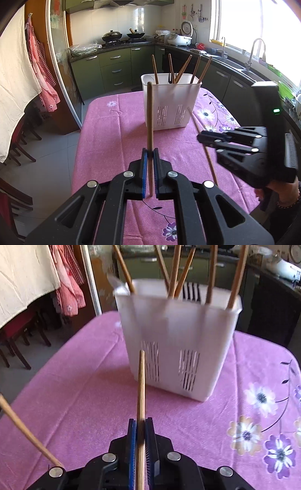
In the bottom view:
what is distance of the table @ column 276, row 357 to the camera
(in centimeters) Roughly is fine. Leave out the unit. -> 33
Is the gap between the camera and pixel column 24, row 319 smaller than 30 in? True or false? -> false
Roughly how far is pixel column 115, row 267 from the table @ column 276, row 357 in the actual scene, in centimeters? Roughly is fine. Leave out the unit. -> 166
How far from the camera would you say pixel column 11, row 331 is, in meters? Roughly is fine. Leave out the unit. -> 1.17
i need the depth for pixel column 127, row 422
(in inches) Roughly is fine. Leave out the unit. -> 9
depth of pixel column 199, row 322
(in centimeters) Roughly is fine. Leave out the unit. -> 16
